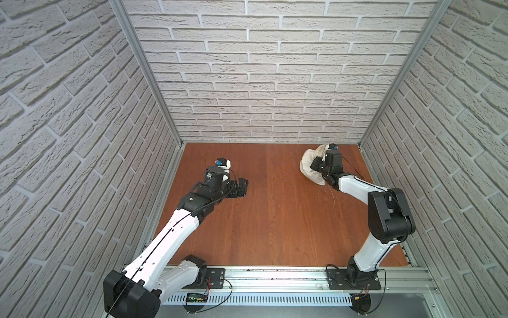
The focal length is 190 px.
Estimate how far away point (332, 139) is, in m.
1.234
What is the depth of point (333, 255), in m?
0.818
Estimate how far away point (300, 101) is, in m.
1.036
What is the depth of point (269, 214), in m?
0.929
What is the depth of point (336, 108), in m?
1.078
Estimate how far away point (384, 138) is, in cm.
105.7
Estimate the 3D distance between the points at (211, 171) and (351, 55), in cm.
80.4
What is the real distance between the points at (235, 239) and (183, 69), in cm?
82.4
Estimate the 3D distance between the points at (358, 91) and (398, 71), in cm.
18.0
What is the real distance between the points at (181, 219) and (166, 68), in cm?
75.4
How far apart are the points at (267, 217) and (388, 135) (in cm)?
77.2
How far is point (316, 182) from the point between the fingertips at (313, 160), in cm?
12.5
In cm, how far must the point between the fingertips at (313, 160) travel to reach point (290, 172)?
15.8
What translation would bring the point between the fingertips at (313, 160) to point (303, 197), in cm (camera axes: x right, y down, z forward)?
-5.1, 19.2, 0.2
